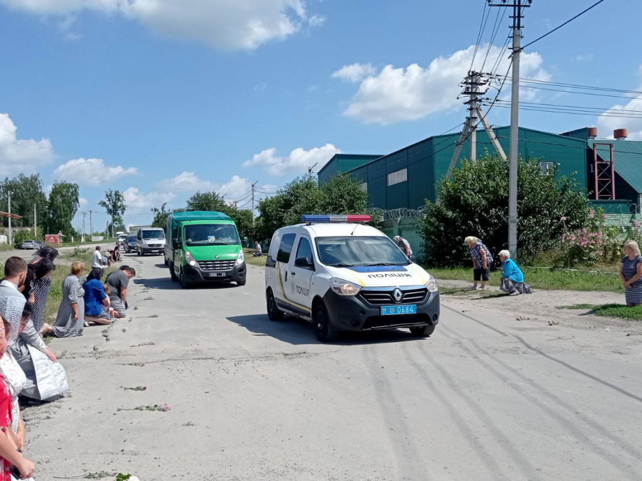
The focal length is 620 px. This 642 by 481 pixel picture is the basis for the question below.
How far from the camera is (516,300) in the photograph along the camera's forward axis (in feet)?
48.8

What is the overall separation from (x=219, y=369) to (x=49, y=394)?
2.14 meters

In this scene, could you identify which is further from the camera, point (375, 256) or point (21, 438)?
point (375, 256)

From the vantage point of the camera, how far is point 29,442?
5236mm

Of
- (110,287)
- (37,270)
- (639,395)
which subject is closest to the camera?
(639,395)

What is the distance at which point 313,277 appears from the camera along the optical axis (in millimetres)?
10162

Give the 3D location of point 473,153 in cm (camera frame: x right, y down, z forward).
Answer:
(727, -418, 2941)

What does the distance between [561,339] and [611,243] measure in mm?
15514

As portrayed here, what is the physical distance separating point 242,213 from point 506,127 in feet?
104

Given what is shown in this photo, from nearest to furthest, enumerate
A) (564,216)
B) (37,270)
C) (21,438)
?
(21,438) → (37,270) → (564,216)

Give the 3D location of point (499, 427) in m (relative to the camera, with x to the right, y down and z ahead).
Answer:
(1.55, 1.62, 5.32)

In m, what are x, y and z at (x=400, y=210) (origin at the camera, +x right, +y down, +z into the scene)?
(5.03, -1.92, 39.11)

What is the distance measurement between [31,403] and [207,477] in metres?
2.95

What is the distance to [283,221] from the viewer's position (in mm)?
46206

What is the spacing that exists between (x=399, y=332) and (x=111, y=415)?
574 cm

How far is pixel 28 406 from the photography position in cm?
635

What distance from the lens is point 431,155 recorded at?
4641cm

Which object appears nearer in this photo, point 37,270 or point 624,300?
point 37,270

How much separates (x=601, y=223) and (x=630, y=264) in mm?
14542

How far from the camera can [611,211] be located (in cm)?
4642

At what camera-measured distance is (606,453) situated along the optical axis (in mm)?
4633

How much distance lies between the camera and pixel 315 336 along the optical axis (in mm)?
10349

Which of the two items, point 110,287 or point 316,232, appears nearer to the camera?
point 316,232
